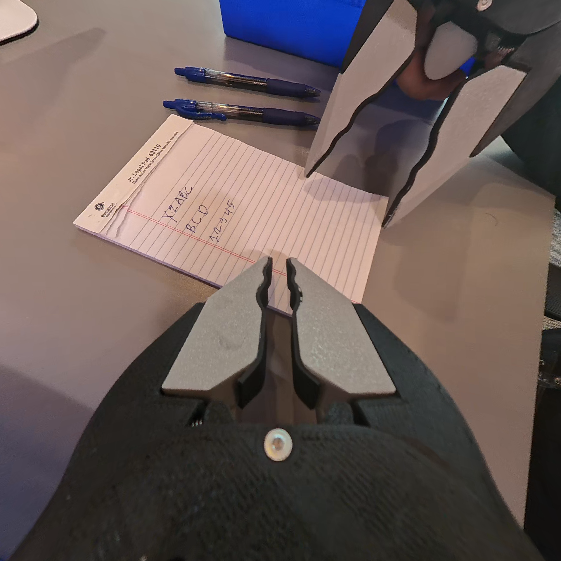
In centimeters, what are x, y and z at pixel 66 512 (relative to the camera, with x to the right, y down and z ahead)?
(-4.0, 4.3, 4.4)

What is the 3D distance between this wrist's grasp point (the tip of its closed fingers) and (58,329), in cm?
14.0

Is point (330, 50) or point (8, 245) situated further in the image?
point (330, 50)

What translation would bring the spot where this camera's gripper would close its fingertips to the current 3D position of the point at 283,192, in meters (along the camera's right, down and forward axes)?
(0.003, -0.058, 0.043)

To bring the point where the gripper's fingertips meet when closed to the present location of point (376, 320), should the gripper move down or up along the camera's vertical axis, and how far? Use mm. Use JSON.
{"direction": "down", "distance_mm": 30}

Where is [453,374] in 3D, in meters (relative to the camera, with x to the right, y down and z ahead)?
(0.117, 0.063, 0.159)

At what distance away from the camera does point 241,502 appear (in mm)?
42

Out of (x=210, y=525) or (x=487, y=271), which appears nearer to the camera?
(x=210, y=525)

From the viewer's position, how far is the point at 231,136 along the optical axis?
0.698 feet

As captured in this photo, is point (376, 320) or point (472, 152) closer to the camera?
point (376, 320)

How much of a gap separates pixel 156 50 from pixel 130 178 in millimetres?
171

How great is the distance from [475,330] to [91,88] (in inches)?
14.98

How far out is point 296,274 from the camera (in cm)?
11.4

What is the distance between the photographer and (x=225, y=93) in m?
0.232

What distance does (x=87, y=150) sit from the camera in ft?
0.620

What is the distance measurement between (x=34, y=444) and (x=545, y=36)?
326 mm

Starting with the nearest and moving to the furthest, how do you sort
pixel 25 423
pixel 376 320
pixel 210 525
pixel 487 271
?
pixel 210 525 < pixel 376 320 < pixel 25 423 < pixel 487 271

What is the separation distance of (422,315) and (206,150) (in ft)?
0.714

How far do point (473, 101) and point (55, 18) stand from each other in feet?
1.296

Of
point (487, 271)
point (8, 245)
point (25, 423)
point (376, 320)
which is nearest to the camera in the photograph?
point (376, 320)

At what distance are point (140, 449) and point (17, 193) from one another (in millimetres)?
220

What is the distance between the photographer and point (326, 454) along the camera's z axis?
1.91 inches

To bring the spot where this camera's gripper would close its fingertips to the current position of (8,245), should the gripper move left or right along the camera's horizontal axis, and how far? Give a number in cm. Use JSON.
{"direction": "left", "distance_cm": 17.9}

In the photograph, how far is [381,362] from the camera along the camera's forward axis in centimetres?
7.2

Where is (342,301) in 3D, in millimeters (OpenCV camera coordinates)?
(25, 9, 96)

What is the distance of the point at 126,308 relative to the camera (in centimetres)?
15.0

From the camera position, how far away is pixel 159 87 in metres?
0.224
